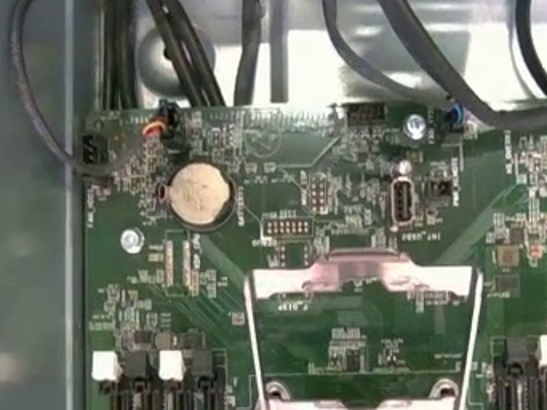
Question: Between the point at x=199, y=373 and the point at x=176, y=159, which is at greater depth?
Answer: the point at x=176, y=159

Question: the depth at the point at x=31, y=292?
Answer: 7.3 inches

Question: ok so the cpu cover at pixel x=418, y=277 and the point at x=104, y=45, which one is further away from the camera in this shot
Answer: the point at x=104, y=45

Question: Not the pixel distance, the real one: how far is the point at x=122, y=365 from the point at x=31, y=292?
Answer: 1.4 inches

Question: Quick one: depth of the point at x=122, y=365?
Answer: 7.8 inches

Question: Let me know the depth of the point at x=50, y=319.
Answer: 7.8 inches

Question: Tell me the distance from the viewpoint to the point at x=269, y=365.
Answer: 8.0 inches

